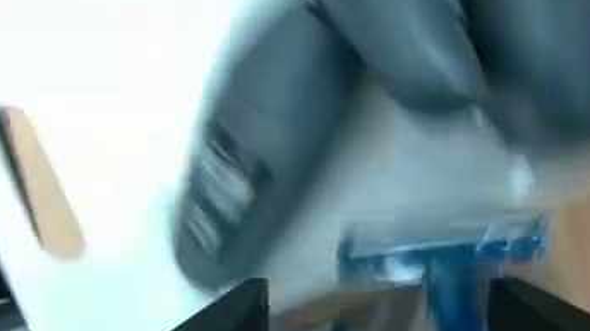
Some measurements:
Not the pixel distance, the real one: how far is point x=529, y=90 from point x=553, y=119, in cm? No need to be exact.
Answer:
1
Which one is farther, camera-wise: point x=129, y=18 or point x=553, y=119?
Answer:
point x=129, y=18
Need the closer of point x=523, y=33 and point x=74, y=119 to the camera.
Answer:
point x=523, y=33
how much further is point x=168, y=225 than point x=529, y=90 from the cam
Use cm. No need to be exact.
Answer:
8
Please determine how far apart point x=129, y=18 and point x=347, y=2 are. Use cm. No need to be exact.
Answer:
14
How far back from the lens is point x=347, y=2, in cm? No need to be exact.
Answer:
12
